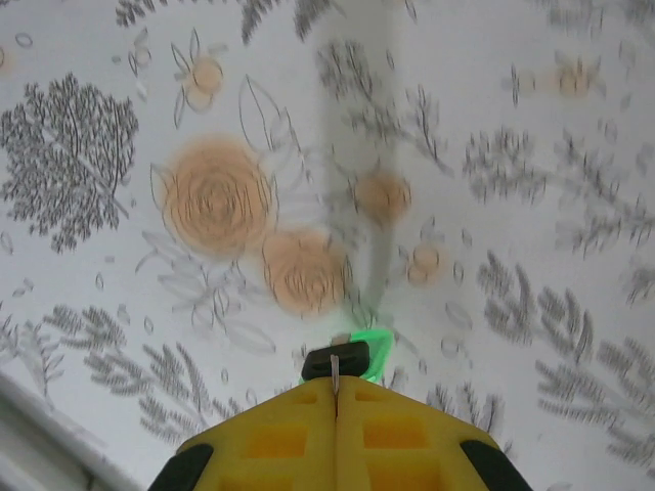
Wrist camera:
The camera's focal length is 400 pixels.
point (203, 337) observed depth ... 14.8 cm
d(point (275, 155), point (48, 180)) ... 8.7 cm
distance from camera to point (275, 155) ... 13.8 cm
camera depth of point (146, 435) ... 15.5 cm
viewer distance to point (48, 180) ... 14.7 cm
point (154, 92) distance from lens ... 13.9 cm
